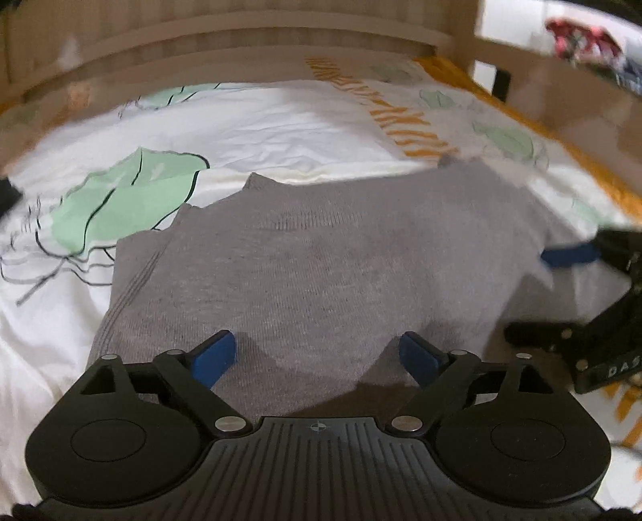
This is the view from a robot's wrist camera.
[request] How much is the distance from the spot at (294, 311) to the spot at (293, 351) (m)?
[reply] 0.022
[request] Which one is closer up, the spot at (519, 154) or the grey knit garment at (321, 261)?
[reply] grey knit garment at (321, 261)
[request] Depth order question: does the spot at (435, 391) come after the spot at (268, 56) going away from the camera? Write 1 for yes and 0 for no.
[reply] 0
